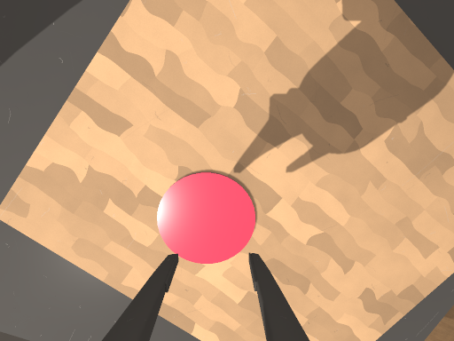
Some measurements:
Operator: To center the point at (127, 86) on the gripper's axis, what sideways and vertical motion is required, in millimetres?
Robot: 73mm left and 105mm up in the gripper's own frame.
Operator: To center the point at (379, 316) on the gripper's axis, what sideways and vertical motion is required, in millimetres?
Robot: 178mm right and 132mm down in the gripper's own frame.
Operator: To center the point at (320, 129) on the gripper's axis, what sideways and vertical motion is required, in millimetres?
Robot: 91mm right and 71mm up in the gripper's own frame.
Operator: What forward distance along the gripper's axis separates the fingertips from the coaster at pixel (206, 218), in millimetres?
Robot: 69mm forward.
Operator: Estimate depth: the point at (127, 86). (in millimetres)
Robot: Approximately 154mm.
Operator: Which way to the coaster at pixel (206, 218) from the tool tip, left or right?
Robot: The coaster at pixel (206, 218)? left.
Operator: fingertips to the point at (320, 129), forward component along the approach axis only, in millimetres?
Robot: Roughly 74mm ahead of the tips.
